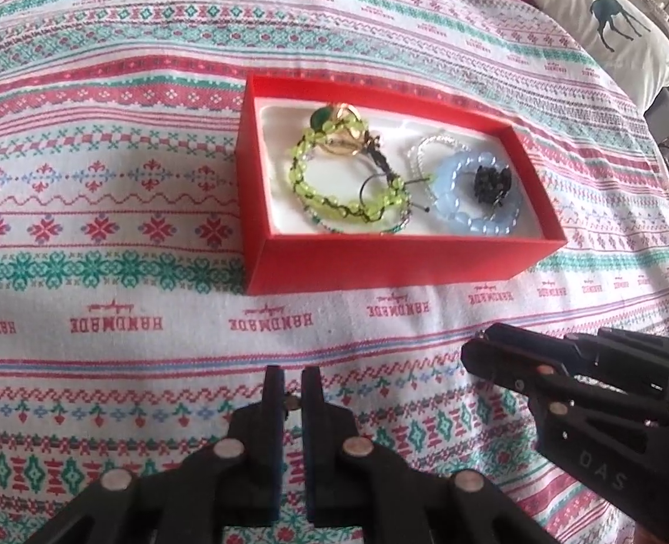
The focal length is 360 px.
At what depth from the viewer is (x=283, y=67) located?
22.9 cm

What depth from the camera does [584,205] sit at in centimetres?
31.8

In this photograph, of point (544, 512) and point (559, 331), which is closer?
point (544, 512)

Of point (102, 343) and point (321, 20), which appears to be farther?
point (321, 20)

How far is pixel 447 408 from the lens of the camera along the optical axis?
0.178 metres

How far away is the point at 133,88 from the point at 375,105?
0.149 meters

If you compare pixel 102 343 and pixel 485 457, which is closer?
pixel 102 343

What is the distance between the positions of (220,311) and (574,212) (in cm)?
32.9

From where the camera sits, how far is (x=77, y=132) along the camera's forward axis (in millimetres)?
151

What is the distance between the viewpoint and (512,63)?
1.238 feet

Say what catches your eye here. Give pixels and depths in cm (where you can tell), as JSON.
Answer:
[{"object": "white deer-print pillow", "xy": [611, 29]}, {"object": "green bead bracelet", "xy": [343, 200]}, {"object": "blue bead bracelet", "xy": [475, 211]}, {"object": "red box", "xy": [399, 265], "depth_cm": 16.7}, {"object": "cloth", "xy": [70, 211], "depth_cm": 13.8}]

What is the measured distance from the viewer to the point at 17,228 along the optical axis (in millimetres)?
120

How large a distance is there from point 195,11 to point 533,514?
1.356ft

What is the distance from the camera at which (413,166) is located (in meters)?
0.189

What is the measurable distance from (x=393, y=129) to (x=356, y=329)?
11.3cm

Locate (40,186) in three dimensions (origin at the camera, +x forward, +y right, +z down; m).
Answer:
(0.133, -0.144, -0.046)

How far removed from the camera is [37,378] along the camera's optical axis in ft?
0.366

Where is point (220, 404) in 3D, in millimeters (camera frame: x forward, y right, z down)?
(138, -47, 55)
